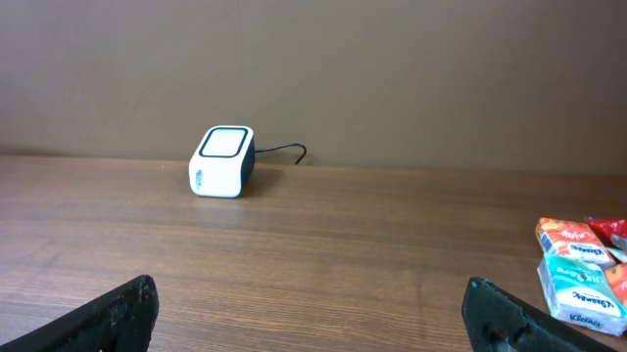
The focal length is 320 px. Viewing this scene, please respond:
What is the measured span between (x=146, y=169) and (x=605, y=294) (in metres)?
0.70

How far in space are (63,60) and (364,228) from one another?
66.8cm

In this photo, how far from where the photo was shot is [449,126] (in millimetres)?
580

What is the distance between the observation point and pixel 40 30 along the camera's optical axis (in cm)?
60.4

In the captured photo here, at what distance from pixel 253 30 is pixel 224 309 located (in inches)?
17.86

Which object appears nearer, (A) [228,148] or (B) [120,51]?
(A) [228,148]

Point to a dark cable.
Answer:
[305, 150]

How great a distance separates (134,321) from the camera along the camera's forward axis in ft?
0.27

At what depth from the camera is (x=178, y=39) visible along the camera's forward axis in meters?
0.58

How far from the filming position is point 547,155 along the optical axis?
57.9 cm

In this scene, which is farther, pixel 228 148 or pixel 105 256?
pixel 228 148

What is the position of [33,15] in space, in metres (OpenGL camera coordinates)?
(-0.519, 0.302, -0.592)

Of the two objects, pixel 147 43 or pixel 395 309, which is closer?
pixel 395 309

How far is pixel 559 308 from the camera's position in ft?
0.95

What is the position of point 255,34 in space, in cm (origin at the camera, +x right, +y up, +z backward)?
(-9.7, 24.8, -55.6)

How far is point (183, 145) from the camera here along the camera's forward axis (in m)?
0.67

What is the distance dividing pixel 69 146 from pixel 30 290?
47.9 centimetres

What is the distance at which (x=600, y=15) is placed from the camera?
18.73 inches
